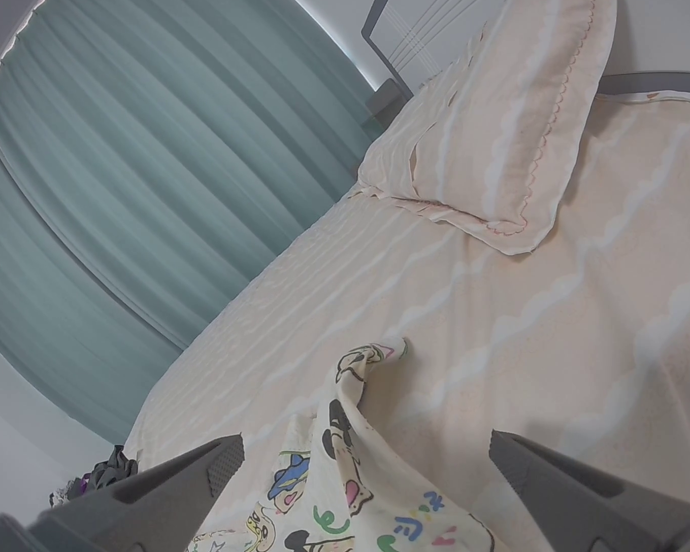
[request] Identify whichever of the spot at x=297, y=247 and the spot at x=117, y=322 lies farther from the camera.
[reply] spot at x=117, y=322
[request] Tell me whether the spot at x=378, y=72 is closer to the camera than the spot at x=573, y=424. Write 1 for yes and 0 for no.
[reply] 0
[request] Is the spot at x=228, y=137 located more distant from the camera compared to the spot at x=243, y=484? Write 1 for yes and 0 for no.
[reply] 1
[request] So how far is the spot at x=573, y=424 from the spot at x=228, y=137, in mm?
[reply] 1456
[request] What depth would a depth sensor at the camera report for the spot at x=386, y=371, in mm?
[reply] 188
